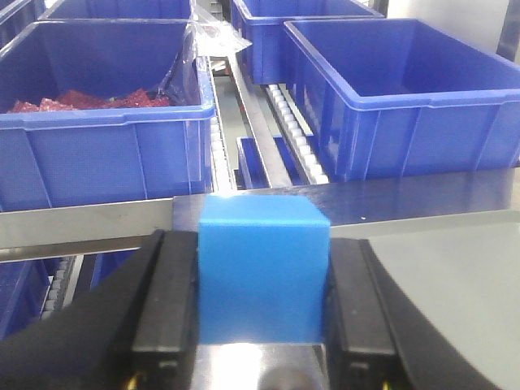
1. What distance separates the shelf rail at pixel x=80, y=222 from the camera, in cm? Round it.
60 cm.
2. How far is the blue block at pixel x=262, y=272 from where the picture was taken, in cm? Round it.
It's 10 cm away.
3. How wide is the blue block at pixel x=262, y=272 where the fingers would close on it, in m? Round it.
Best guess: 0.03 m.
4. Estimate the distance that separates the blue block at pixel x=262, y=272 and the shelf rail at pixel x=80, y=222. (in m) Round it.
About 0.56 m.
